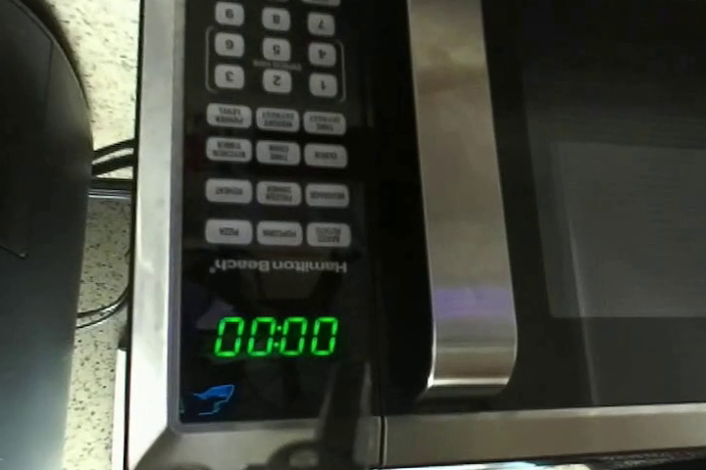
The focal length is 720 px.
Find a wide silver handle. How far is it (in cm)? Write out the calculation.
Position in the image: (465, 227)
Opposite edges: (422, 179), (498, 176)
Span in pixels = √((498 - 422)² + (179 - 176)²) = 76 px
Actual span ≈ 2.9 cm
Depth = focal length · actual span / span in pixels = 720 · 2.9 / 76 = 27.5 cm
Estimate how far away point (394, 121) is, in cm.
29.1
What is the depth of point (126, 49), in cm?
46.1
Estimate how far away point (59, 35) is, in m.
0.439
